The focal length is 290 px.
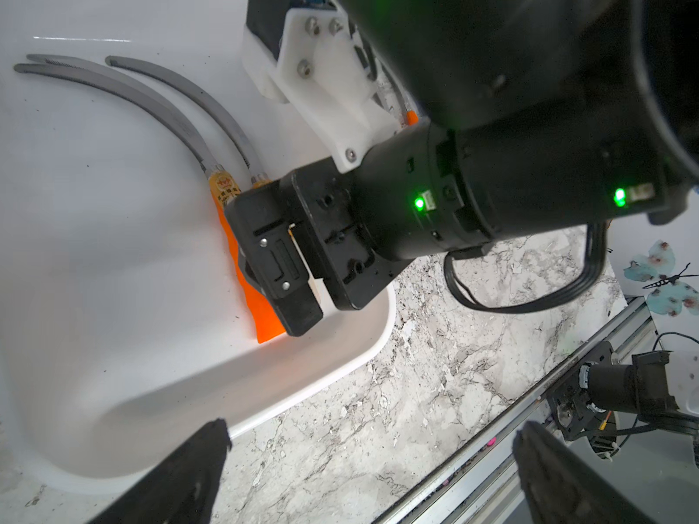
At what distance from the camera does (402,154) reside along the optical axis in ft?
0.40

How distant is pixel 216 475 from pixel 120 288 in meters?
0.22

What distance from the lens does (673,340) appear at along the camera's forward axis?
0.57 m

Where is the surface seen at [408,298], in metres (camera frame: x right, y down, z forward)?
(0.074, 0.042, 0.362)

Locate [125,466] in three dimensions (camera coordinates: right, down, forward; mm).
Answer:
(-131, 113, 178)

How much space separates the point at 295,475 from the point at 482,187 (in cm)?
28.0

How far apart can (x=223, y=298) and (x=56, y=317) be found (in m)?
0.11

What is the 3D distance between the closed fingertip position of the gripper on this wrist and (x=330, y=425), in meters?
0.22

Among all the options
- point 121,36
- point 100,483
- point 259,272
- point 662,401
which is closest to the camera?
point 259,272

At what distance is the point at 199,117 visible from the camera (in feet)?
1.00

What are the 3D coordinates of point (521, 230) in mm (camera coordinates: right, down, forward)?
(63, -11, 104)

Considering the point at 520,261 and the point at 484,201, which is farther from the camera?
the point at 520,261

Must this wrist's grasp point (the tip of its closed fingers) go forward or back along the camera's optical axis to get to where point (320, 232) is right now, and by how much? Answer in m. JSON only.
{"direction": "forward", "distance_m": 0.043}

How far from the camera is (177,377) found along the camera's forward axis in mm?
246

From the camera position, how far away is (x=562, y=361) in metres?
0.45

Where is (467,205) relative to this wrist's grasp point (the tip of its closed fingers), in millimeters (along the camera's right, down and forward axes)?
(39, -72, 14)

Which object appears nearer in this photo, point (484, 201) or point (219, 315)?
point (484, 201)

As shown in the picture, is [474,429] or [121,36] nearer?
[121,36]

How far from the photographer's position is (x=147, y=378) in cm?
23.9

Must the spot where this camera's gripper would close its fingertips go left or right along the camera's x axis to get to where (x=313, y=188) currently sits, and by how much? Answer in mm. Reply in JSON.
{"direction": "left", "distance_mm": 22}

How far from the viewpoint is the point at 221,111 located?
0.31m

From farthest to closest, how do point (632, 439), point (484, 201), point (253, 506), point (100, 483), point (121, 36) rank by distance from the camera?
point (632, 439) > point (121, 36) > point (253, 506) > point (100, 483) > point (484, 201)

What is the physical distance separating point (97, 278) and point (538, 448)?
30.0 cm

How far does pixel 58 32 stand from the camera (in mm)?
266

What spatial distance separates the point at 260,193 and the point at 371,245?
0.193ft

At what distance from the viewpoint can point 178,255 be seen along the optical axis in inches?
10.52

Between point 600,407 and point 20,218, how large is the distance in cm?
69.3
